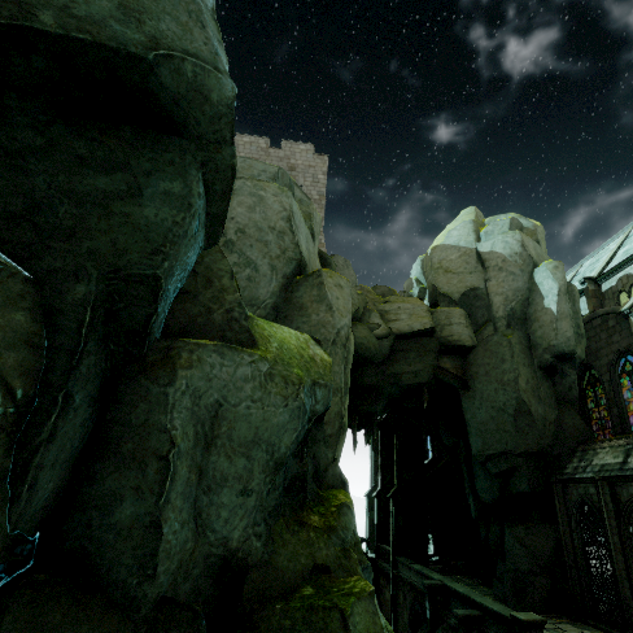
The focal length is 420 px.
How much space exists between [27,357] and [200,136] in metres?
3.17

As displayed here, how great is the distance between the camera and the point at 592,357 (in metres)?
23.2

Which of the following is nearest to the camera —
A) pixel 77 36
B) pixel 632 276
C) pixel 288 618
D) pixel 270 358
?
pixel 77 36

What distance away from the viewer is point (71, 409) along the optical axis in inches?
170

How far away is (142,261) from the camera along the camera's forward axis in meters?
4.78

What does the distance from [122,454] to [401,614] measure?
31.5m

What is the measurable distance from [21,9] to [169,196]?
6.56 ft

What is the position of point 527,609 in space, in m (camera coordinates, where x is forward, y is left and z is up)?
(18.69, -9.68, -13.35)

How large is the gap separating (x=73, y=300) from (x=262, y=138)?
2800 centimetres

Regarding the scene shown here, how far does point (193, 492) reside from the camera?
515 cm

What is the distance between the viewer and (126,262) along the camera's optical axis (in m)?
4.71

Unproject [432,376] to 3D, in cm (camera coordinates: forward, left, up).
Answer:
(2291, -655, -334)

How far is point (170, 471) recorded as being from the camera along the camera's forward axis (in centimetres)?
468

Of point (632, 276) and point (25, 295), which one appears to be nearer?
point (25, 295)

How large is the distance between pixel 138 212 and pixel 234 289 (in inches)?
104

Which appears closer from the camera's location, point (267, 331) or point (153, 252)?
point (153, 252)

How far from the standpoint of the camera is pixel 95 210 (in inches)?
181

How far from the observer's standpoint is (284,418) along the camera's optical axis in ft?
20.2

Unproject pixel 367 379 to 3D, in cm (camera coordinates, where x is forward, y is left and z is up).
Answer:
(2162, -273, -323)

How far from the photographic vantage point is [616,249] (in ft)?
94.4

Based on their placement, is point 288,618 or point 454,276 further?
point 454,276

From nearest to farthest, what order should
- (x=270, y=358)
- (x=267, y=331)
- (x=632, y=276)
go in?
(x=270, y=358)
(x=267, y=331)
(x=632, y=276)

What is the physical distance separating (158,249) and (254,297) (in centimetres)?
621
